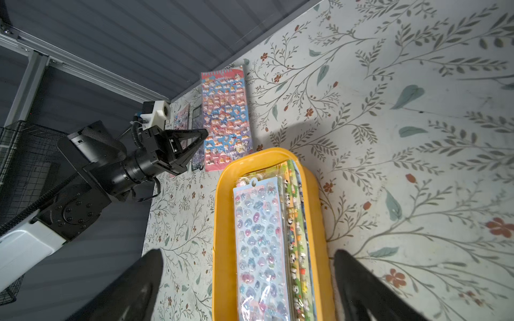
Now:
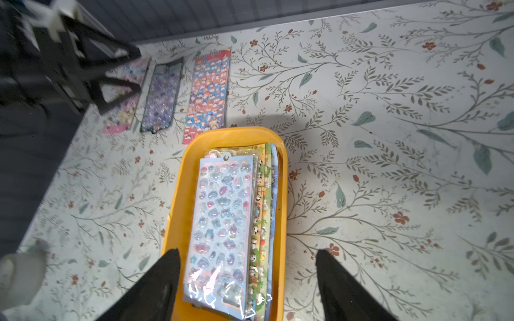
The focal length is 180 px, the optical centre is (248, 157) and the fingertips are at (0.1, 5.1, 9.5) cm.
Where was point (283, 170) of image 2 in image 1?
[305, 188]
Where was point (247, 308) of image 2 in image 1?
out of view
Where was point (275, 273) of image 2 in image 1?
[319, 308]
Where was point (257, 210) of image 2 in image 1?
[291, 235]
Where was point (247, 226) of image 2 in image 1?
[282, 254]
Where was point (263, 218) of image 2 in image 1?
[299, 244]
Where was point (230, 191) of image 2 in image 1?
[262, 217]
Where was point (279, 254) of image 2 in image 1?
[318, 283]
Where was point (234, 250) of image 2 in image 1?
[274, 281]
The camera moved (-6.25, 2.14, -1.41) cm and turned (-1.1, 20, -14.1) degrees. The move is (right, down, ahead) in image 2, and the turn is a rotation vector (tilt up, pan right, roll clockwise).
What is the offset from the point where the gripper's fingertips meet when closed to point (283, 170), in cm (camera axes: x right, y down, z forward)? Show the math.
In image 1: (305, 188)
Lens distortion: small
Corrected for the turn = (305, 188) rotated by (1.1, -20, 14.1) degrees = (233, 188)
Parallax in x = 233 − 283 = -50 px
Pixels from centre = 233 − 248 = -15 px
Depth = (focal length × move right − pixels from centre × move ahead) / parallax = (180 × (-6.25) − (-15) × (-1.41)) / (-50) = (-1125 − 21.15) / (-50) = -1146.15 / (-50) = 22.9 cm
Right of the camera ≈ 4.4 cm
Down from the camera ≈ 1.5 cm
From the fingertips = (right, down, depth) − fingertips = (4.4, 1.5, 22.9) − (0.1, 5.1, 9.5) = (4.3, -3.6, 13.4) cm
Between the fingers? no
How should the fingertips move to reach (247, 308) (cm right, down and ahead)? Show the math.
In image 1: out of view, so can't triangulate
Depth ≈ 21.6 cm
Right of the camera ≈ -0.2 cm
Down from the camera ≈ 16.9 cm
From the fingertips = (right, down, depth) − fingertips = (-0.2, 16.9, 21.6) − (0.1, 5.1, 9.5) = (-0.3, 11.8, 12.1) cm
Between the fingers? no
